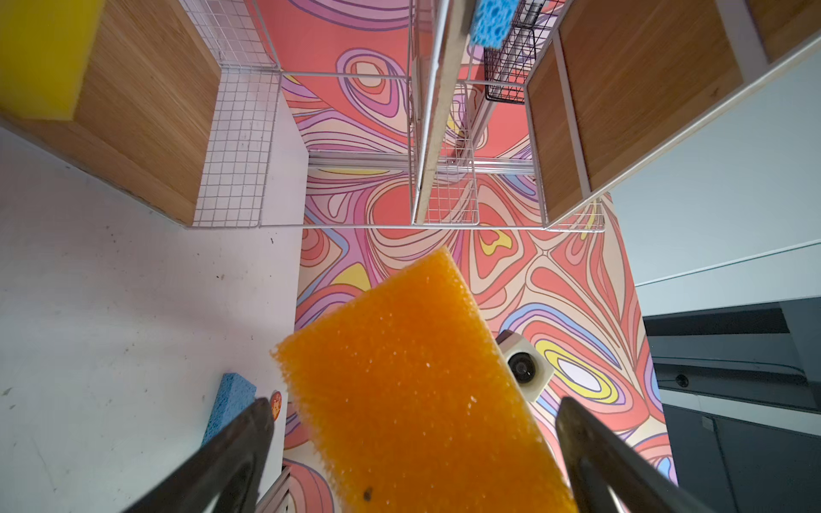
### In an upside-down mirrored copy of this picture, flipped only top to bottom, which half holds the blue sponge at (235, 394): right or left? Format: JSON
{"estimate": "left"}

### If a tape measure were stretched from the blue sponge at (235, 394) to the orange sponge at (414, 412), which way would it unroll in the image, right or left? Format: JSON
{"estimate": "right"}

